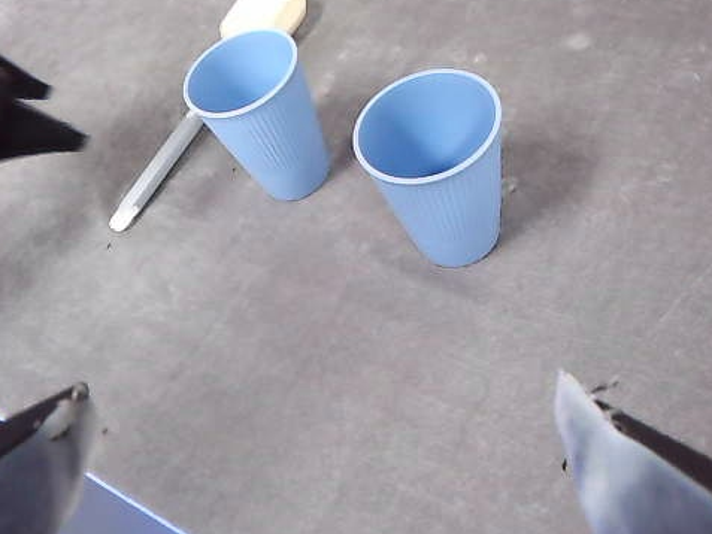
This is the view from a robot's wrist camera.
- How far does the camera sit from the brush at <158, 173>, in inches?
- 22.4in.
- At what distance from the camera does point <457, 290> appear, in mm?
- 432mm.
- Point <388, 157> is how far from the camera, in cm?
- 41.0cm.
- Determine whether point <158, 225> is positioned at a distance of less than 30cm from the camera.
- No.
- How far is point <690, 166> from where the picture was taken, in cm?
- 42.7cm.
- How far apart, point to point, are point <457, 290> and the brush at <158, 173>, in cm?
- 28.7cm.
